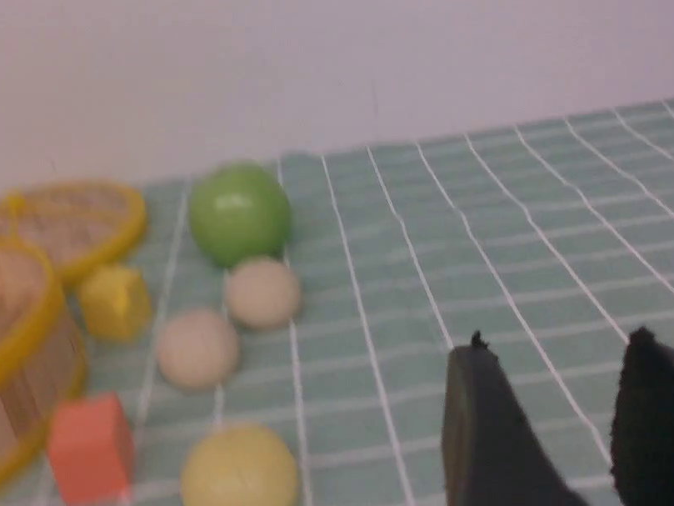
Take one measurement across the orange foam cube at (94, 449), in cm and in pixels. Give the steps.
Physical span ≈ 4.5 cm
Edge pixels: (49, 459), (132, 442)
Span in pixels = √((132 - 49)² + (459 - 442)²) = 85 px
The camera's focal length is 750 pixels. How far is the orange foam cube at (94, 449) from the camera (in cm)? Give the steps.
Depth = focal length · physical span / span in pixels = 750 · 4.5 / 85 = 39.7 cm
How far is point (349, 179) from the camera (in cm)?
70.9
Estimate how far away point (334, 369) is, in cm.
45.7
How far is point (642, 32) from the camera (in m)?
0.71
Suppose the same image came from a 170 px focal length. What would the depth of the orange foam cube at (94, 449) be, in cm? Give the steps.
Depth = focal length · physical span / span in pixels = 170 · 4.5 / 85 = 9.0 cm
